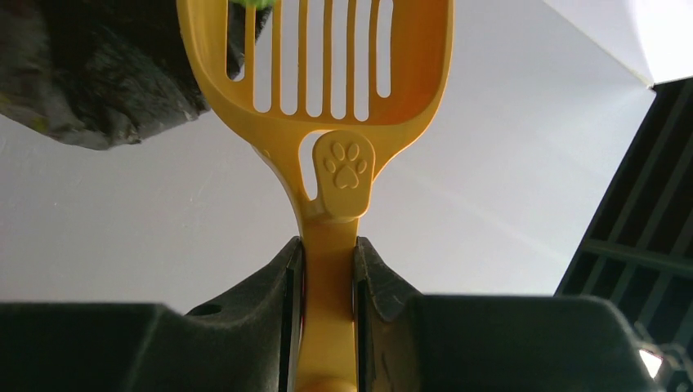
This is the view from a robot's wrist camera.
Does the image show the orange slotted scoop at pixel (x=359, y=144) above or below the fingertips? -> above
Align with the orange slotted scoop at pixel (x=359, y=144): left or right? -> right
